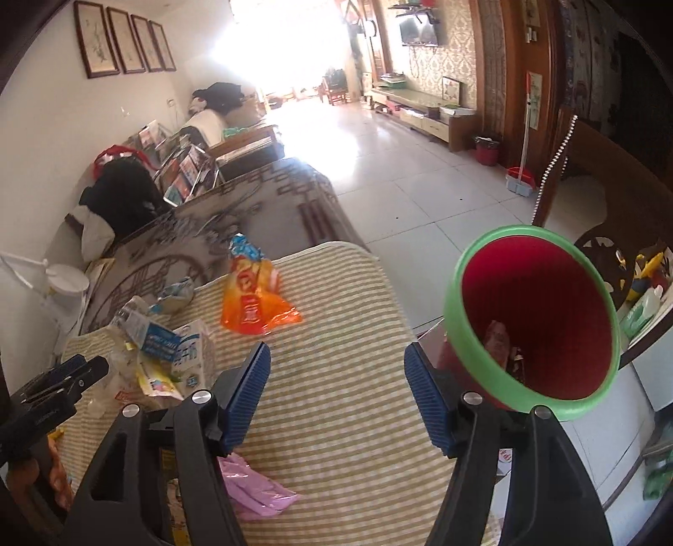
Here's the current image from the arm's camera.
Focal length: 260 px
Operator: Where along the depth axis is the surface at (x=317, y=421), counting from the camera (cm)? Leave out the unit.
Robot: 23
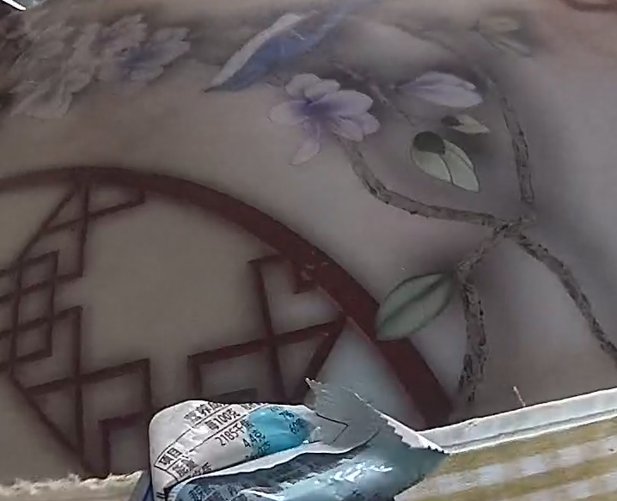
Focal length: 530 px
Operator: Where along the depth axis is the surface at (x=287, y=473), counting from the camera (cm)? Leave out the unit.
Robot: 10
